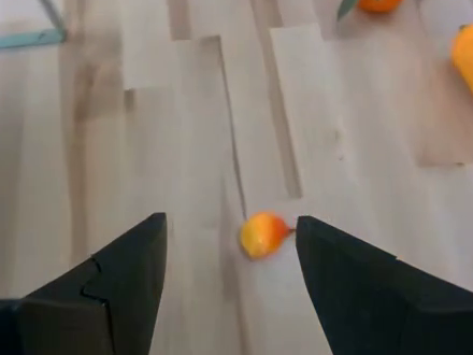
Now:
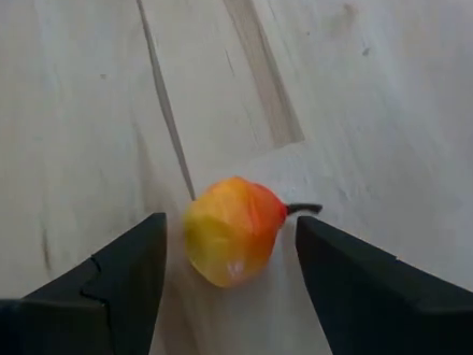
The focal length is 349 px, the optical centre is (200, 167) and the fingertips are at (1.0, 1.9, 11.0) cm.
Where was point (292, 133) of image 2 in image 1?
[298, 193]
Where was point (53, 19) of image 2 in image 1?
[184, 115]
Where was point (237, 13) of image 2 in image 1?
[278, 126]
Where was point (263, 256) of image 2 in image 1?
[275, 248]
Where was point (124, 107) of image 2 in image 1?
[216, 167]
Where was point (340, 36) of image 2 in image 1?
[329, 147]
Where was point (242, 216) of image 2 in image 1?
[267, 230]
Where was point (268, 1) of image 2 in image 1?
[295, 123]
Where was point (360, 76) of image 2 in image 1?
[336, 170]
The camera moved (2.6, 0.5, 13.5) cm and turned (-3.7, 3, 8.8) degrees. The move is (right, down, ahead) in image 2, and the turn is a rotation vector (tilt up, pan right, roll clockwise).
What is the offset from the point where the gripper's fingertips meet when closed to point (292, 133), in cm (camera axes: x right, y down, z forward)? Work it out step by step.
In image 1: (298, 193)
Lens distortion: small
With the camera's turn undone = (298, 193) rotated by (3.7, -3, -8.8) degrees = (280, 157)
Shift in y = 157 − 133 = 24 px
Pixels from centre = 157 − 167 = -10 px
Depth = (focal length × move down − pixels from centre × move ahead) ÷ shift = (349 × 0.5 − (-10) × 13.5) ÷ 24 = (174.5 − (-135)) ÷ 24 = 309.5 ÷ 24 = 12.9 cm
Right of the camera = (x − centre x) × depth ÷ focal length = (292 − 200) × 12.9 ÷ 349 = 3.4 cm
Down from the camera = (y − centre y) × depth ÷ focal length = (133 − 167) × 12.9 ÷ 349 = -1.3 cm
Offset = (right, down, depth) − fingertips = (3.4, -1.3, 12.9) − (1.0, 1.9, 11.0) = (2.4, -3.2, 1.9) cm
Would closing now pinch that exact spot? no
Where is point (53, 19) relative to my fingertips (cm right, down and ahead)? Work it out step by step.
In image 1: (184, 115)
Lens distortion: small
With the camera's turn undone = (184, 115) rotated by (3.7, -3, -8.8) degrees = (156, 96)
Shift in x = 156 − 53 = 103 px
Pixels from centre = 156 − 200 = -44 px
Depth = (focal length × move right − pixels from centre × move ahead) ÷ shift = (349 × 2.6 − (-44) × 13.5) ÷ 103 = (907.4 − (-594)) ÷ 103 = 1501.4 ÷ 103 = 14.6 cm
Right of the camera = (x − centre x) × depth ÷ focal length = (53 − 200) × 14.6 ÷ 349 = -6.1 cm
Down from the camera = (y − centre y) × depth ÷ focal length = (19 − 167) × 14.6 ÷ 349 = -6.2 cm
Offset = (right, down, depth) − fingertips = (-6.1, -6.2, 14.6) − (1.0, 1.9, 11.0) = (-7.1, -8.1, 3.6) cm
Would closing now pinch that exact spot? no
